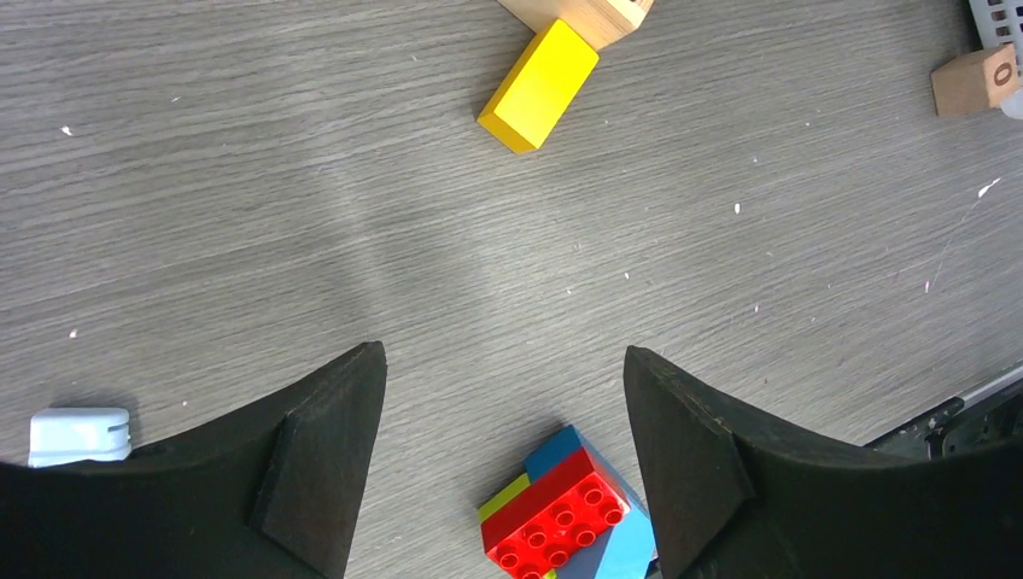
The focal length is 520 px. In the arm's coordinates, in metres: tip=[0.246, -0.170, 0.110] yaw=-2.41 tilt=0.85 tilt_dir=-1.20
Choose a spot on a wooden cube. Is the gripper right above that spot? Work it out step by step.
Wooden cube: at (975, 81)
Where the gripper would land: (427, 312)
Offset right in the image: about 0.337 m
Offset up in the image: about 0.130 m
Image right, in the arm's axes = (cos(yaw), sin(yaw)) = (cos(-2.41), sin(-2.41)) = (-0.744, -0.668)
Image up, in the arm's axes = (-sin(yaw), cos(yaw)) = (0.668, -0.744)
Move = offset right * image right + offset up * image up = 0.337 * (-0.744, -0.668) + 0.130 * (0.668, -0.744) = (-0.164, -0.322) m
New position = tip + move = (0.246, -0.170) + (-0.164, -0.322) = (0.082, -0.492) m
Distance to move = sqrt((-0.164)^2 + (-0.322)^2) = 0.361 m
Lined up (within 0.02 m)? 0.361 >= 0.02, so no
